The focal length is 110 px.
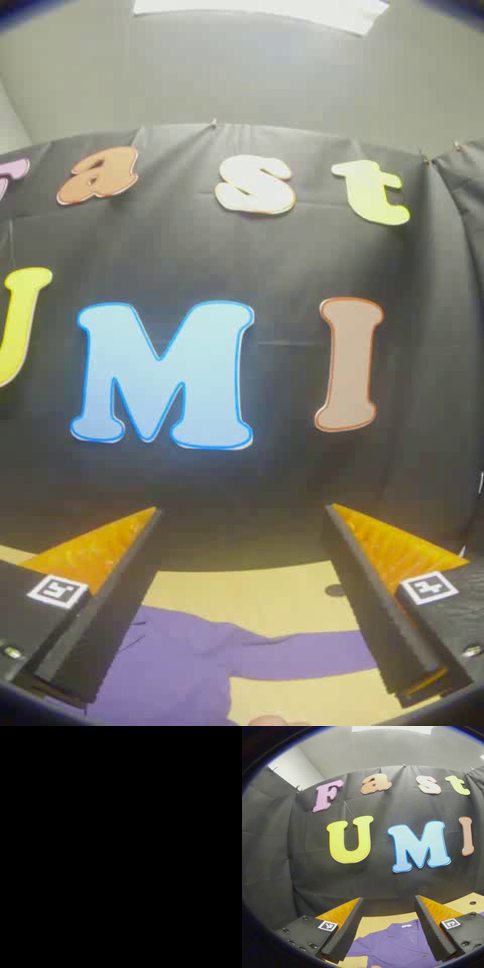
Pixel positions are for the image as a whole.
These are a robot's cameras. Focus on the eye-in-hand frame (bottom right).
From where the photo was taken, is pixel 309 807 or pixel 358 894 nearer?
pixel 358 894

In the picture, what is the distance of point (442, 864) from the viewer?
1.849ft

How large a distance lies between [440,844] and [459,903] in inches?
21.43

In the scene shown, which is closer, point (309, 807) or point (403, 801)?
point (403, 801)

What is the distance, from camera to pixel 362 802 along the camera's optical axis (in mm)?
770

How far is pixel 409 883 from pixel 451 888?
0.351 meters

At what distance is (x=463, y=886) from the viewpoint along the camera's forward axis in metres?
0.502

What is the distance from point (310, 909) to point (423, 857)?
3.668ft

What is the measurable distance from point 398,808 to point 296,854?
0.989 meters

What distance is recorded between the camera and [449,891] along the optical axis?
531 mm

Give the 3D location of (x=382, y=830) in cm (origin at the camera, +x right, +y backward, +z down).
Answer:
(12.3, -69.9, -12.6)

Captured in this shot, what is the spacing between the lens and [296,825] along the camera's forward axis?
0.937 metres

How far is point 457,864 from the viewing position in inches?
21.14

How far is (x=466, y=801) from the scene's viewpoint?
519 millimetres

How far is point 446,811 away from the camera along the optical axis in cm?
57.4

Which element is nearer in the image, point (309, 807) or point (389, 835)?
point (389, 835)

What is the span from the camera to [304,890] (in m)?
0.815

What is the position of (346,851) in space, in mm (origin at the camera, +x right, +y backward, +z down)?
(-117, -758, 35)

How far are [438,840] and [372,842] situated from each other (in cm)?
45.1

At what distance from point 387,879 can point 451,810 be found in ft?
2.510

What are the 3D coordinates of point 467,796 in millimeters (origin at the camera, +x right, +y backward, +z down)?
(881, -510, -543)
